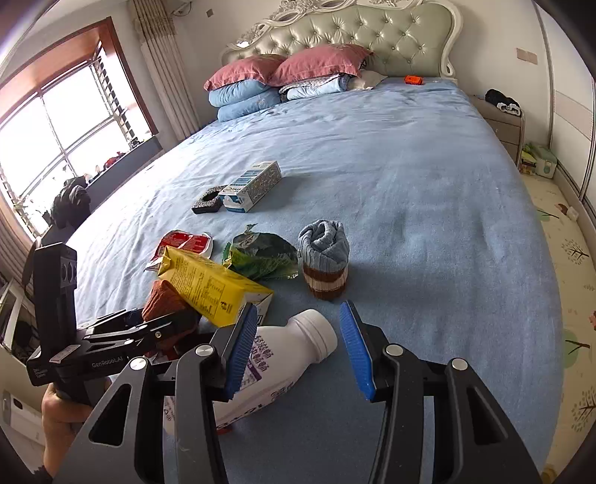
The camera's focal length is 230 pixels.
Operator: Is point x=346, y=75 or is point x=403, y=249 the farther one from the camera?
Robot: Point x=346, y=75
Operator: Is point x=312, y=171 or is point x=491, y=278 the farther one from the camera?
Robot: Point x=312, y=171
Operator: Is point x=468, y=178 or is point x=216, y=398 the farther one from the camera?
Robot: Point x=468, y=178
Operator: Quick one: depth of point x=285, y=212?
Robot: 32.7cm
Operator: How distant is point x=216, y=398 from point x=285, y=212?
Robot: 28.3cm
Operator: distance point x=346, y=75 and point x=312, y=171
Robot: 112.2cm
